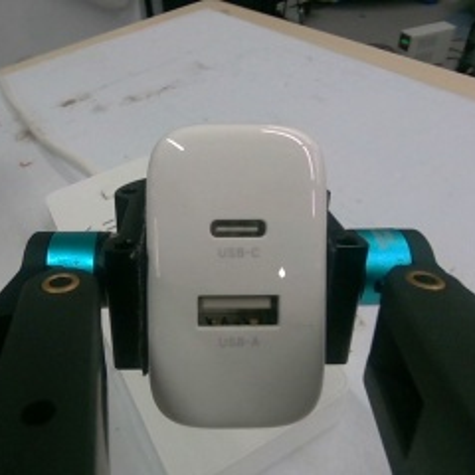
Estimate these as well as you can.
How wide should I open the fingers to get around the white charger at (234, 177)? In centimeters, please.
Roughly 3.5 centimeters.
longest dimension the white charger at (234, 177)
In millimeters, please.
Roughly 59 millimeters.
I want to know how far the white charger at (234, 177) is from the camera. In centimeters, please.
Roughly 8.3 centimeters.
